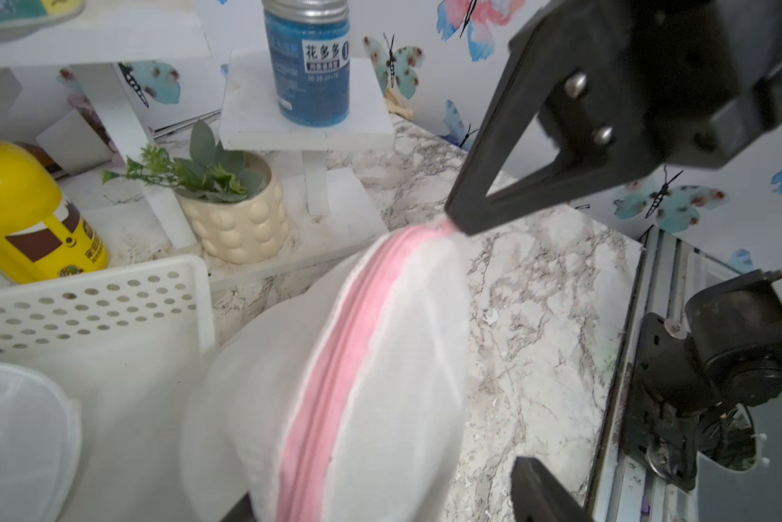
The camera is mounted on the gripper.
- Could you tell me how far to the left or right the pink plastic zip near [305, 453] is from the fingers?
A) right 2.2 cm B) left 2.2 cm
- B
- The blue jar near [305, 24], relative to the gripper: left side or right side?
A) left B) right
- A
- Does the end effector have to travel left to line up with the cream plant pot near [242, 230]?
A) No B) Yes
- B
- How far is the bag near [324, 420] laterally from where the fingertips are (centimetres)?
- Left 1.8 cm.
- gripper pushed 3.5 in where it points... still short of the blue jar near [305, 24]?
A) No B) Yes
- B
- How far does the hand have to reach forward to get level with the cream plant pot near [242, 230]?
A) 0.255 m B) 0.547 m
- A
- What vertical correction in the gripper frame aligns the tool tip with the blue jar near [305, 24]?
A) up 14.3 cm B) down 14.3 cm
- A
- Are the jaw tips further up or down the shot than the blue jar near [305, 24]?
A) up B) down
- B
